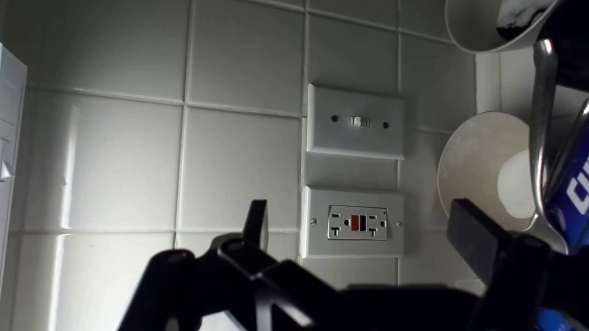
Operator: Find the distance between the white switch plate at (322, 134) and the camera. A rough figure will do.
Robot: It's roughly 34 cm from the lens.
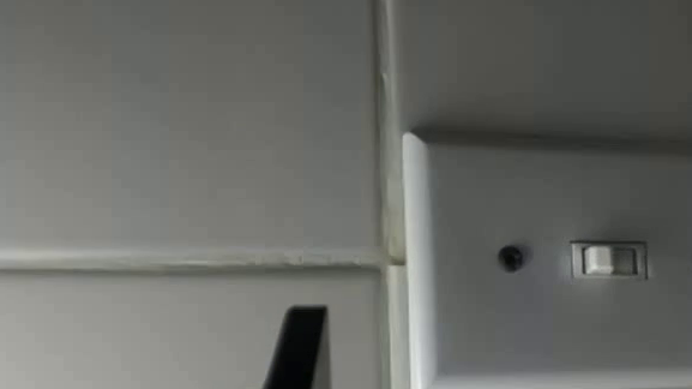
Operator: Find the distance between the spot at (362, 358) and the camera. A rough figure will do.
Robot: It's roughly 22 cm from the lens.
